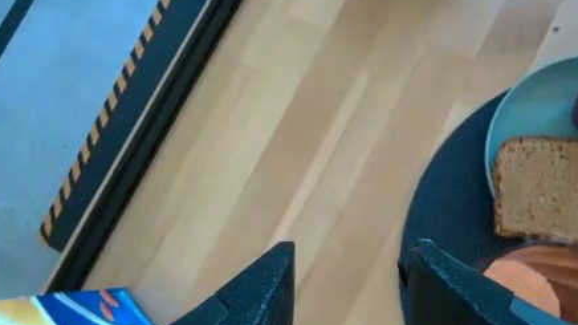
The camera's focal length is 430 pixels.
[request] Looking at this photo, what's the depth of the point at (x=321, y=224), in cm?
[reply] 39.4 centimetres, roughly.
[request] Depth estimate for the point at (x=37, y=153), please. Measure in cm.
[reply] The camera is 148.7 centimetres from the point at (x=37, y=153).
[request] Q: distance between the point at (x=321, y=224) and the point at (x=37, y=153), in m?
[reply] Roughly 1.406 metres in a straight line.
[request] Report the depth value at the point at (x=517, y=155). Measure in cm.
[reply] Maybe 34.8 centimetres.
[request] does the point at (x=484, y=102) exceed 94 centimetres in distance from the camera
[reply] Nope.
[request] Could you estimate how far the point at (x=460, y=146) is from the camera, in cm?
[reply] That's 38.3 centimetres.
